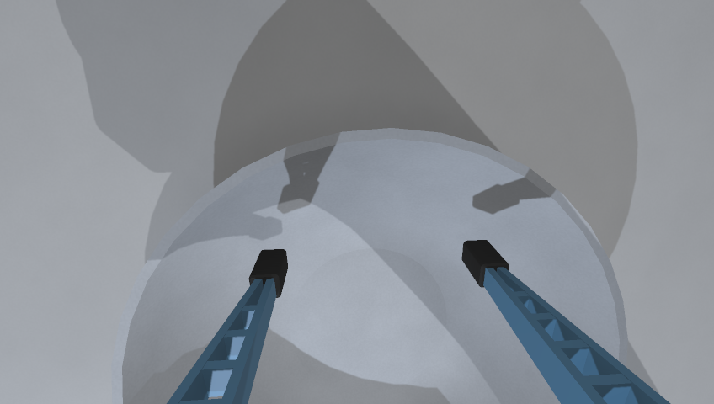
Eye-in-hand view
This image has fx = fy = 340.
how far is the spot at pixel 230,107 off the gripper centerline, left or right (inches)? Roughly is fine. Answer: 2 inches to the left
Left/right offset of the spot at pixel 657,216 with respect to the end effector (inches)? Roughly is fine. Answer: 5 inches to the right
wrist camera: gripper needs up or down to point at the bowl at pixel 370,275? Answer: Down
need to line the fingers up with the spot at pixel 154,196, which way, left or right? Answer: Left
